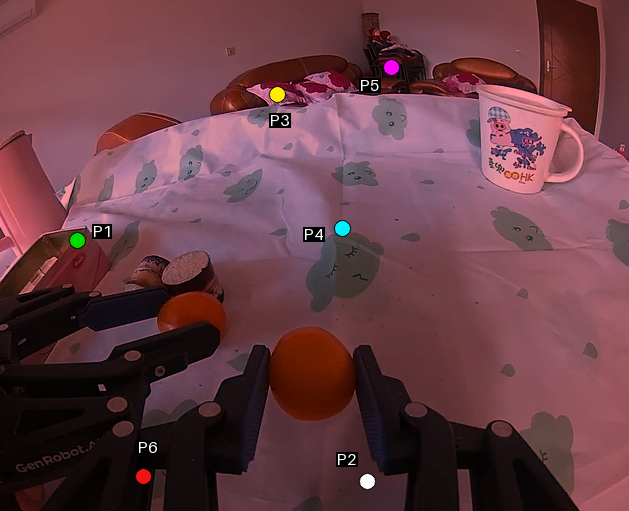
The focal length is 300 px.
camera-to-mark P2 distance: 90 mm
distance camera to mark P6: 50 mm
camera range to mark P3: 2234 mm
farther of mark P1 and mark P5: mark P5
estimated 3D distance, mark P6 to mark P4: 188 mm
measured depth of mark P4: 210 mm
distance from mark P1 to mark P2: 288 mm
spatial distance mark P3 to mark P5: 2055 mm
